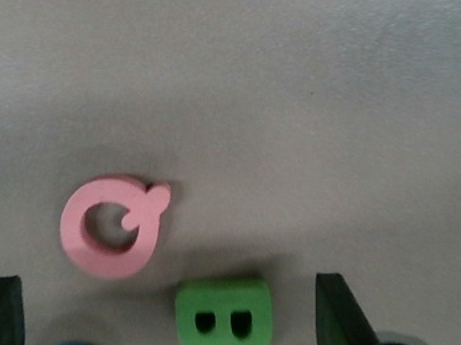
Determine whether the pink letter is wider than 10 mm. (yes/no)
yes

